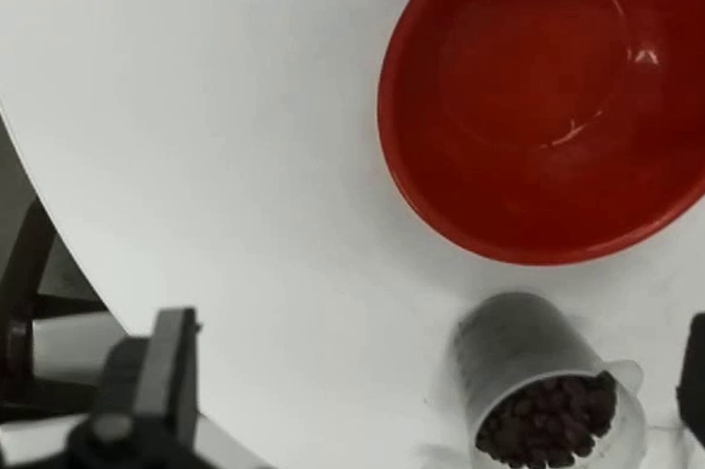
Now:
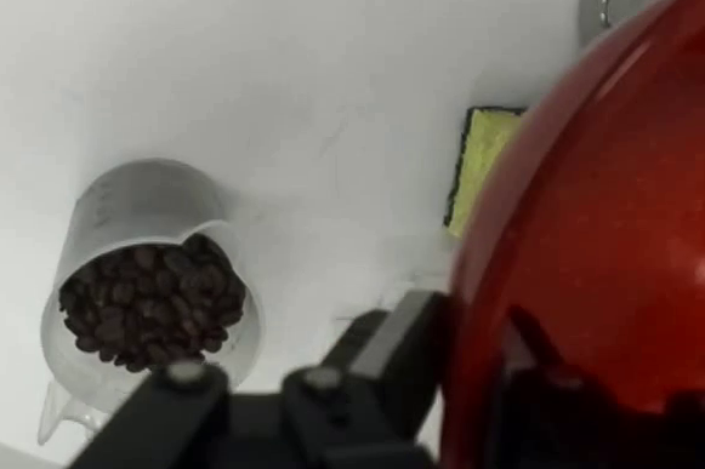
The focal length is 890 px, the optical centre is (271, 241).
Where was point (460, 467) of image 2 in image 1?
on the gripper
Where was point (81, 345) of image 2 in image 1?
[480, 446]
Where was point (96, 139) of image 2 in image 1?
[478, 278]
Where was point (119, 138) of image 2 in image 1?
[497, 278]
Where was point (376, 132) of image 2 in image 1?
out of view
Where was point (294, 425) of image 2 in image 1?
on the gripper
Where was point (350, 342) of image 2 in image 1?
on the gripper
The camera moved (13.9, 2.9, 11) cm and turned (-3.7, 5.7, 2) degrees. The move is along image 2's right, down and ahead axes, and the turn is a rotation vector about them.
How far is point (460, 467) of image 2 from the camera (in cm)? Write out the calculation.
In image 1: it moves with the camera, so can't triangulate
Depth ≈ 10.1 cm
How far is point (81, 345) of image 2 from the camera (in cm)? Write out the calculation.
In image 1: (480, 446)
Lens distortion: small
Without the rotation = (480, 446) rotated by (3.7, -5.7, -2) degrees = (392, 377)
Parallax in x = 392 - 81 = 311 px
Pixels from centre = 392 - 271 = 121 px
Depth = (focal length × move right - pixels from centre × move ahead) / parallax = (890 × 13.9 - 121 × 11) / 311 = (12371 - 1331) / 311 = 11040 / 311 = 35.5 cm
